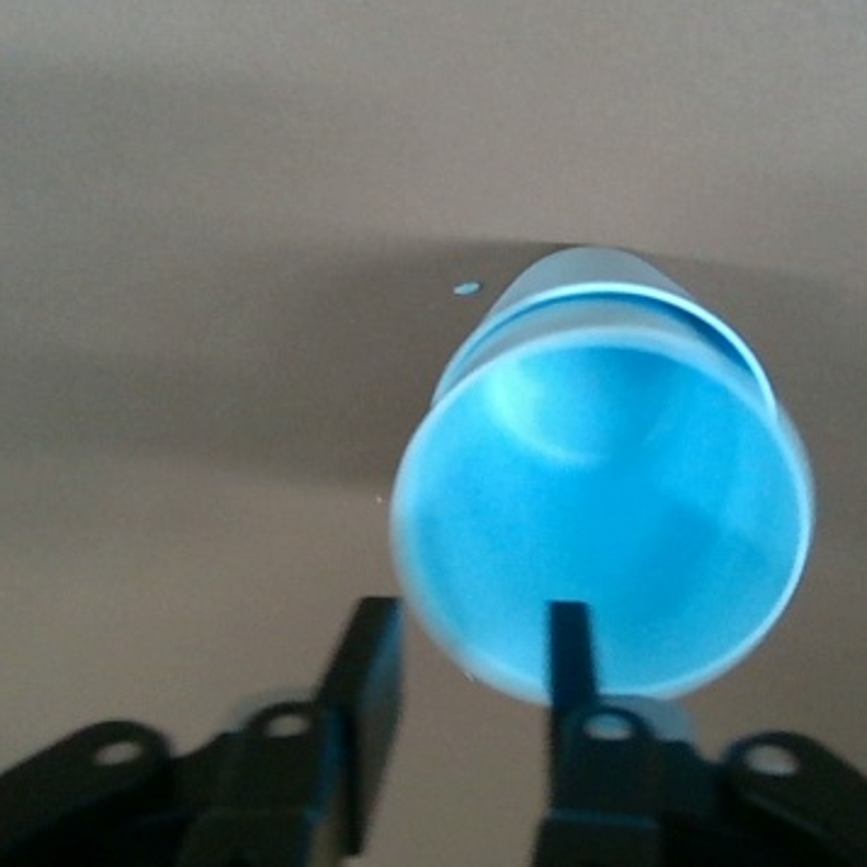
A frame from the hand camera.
In the left-right direction, the cup at <605, 457> is displaced from the claw by 3.3 cm right.
In the gripper's frame, the cup at <605, 457> sits relative to its pointing line, up or down, at 1.5 cm up.
The fingertips would come level with the cup at <605, 457> after a forward move of 11.6 cm.
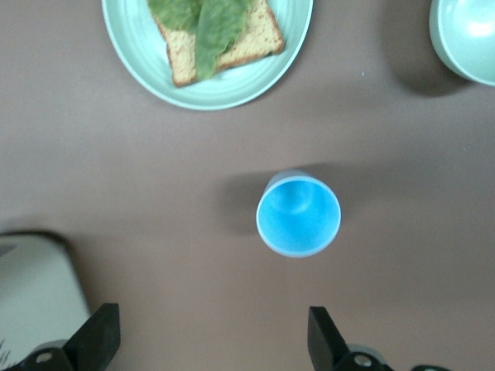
In the left-right direction, the cup at <299, 209> is displaced from the claw by 8.6 cm right.
In the gripper's frame, the cup at <299, 209> sits relative to its pointing line, up or down, at 3.5 cm up.
The fingertips would come level with the cup at <299, 209> after a forward move of 21.9 cm.
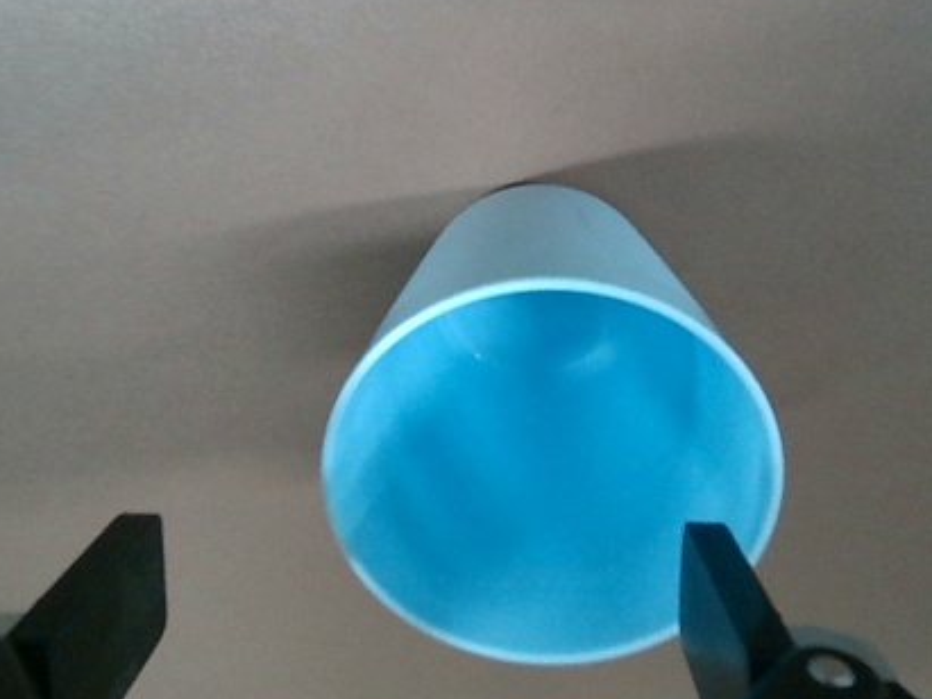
In the left-right direction, the cup at <545, 409> is displaced from the claw by 2.7 cm right.
In the gripper's frame, the cup at <545, 409> sits relative to its pointing line, up or down, at 1.3 cm up.
The fingertips would come level with the cup at <545, 409> after a forward move of 6.1 cm.
